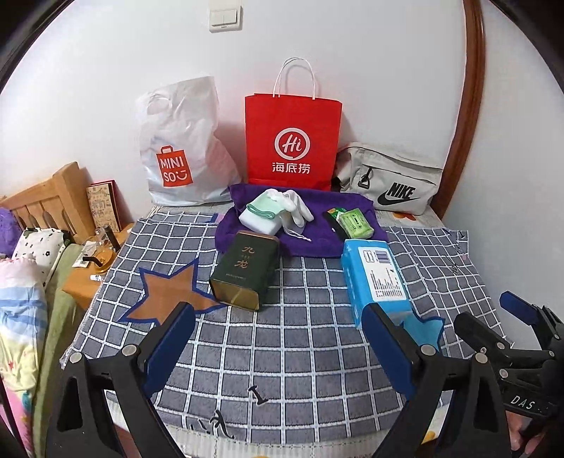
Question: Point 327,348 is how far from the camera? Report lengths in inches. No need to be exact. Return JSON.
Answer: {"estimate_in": 11}

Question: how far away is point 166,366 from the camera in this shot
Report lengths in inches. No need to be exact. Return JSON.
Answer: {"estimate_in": 3}

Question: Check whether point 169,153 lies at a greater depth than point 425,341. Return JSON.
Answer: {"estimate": true}

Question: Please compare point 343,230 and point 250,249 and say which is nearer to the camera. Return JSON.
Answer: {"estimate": "point 250,249"}

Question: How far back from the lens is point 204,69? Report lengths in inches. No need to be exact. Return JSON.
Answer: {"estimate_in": 17}

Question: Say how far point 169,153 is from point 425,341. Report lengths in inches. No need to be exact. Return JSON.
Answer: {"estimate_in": 25}

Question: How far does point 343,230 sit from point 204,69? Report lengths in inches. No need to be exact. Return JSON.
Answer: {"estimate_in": 23}

